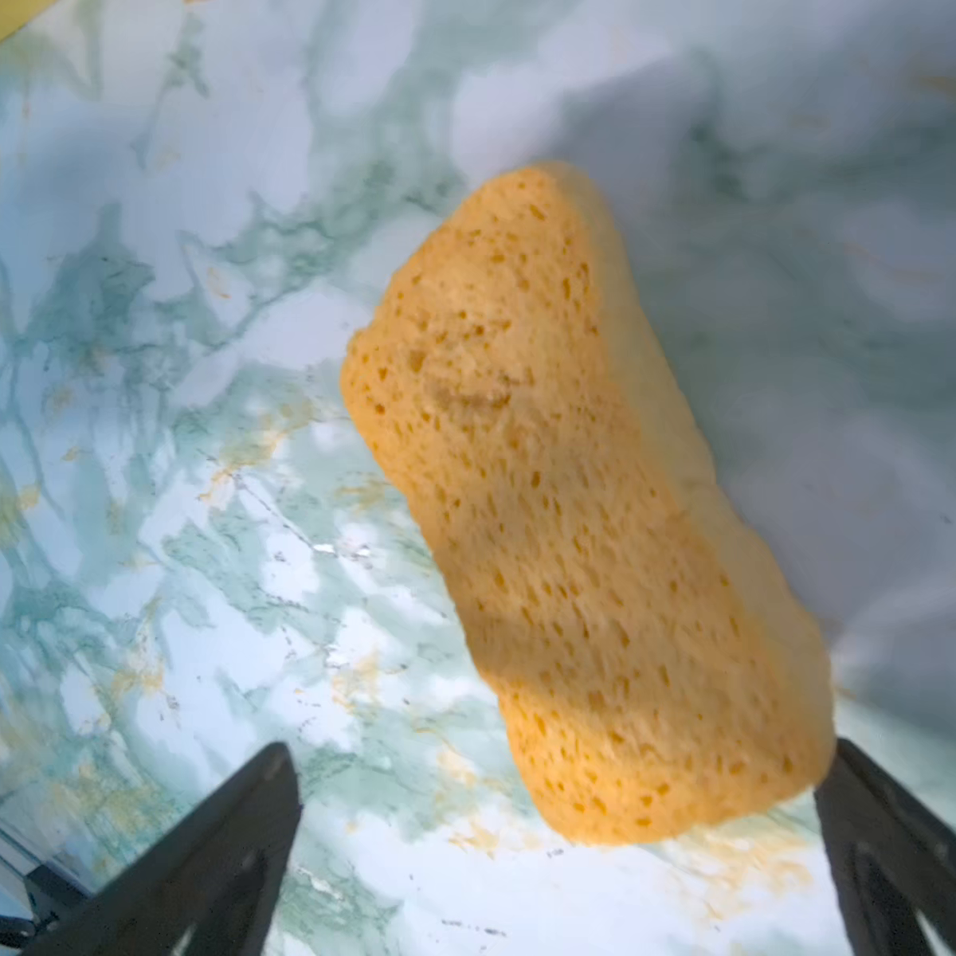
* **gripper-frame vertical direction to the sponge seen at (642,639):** up
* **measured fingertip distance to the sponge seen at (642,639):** 1.2 in
